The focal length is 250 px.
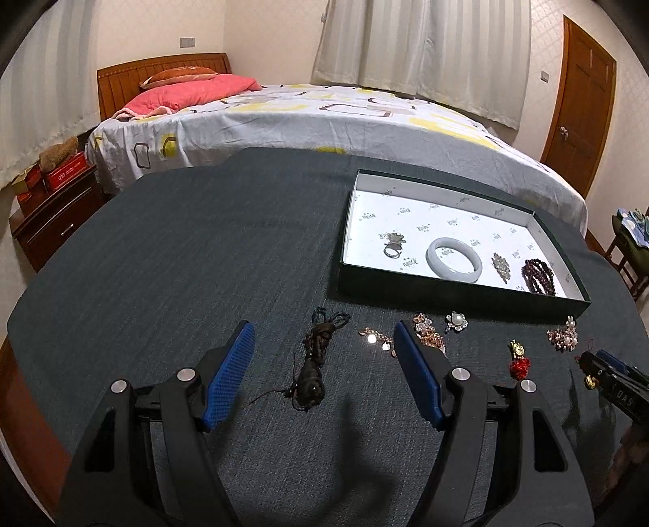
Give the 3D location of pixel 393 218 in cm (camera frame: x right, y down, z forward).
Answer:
(9.0, -5.6, 31.5)

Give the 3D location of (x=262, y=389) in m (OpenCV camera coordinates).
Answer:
(-0.043, 0.088, 0.154)

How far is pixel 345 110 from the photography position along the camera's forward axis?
0.637 m

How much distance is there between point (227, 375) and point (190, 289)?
6.37 inches

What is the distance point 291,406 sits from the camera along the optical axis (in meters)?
0.147

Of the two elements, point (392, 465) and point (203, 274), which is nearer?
point (392, 465)

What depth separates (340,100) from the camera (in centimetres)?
86.7

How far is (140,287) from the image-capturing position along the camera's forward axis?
0.208 meters

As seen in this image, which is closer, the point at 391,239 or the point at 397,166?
the point at 391,239

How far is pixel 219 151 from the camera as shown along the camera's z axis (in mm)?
634

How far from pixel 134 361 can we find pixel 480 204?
0.484 meters

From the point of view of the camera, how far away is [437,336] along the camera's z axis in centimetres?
18.7

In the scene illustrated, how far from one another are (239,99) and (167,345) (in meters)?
1.131

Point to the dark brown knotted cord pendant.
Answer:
(310, 377)

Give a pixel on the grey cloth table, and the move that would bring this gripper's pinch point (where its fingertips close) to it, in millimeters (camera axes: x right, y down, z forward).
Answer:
[182,251], offset (-160, -46, 120)

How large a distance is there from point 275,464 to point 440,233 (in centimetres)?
30.4

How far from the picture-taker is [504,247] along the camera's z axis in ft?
0.953

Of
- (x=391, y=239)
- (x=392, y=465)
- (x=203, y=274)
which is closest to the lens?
(x=392, y=465)

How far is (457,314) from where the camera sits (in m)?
0.197
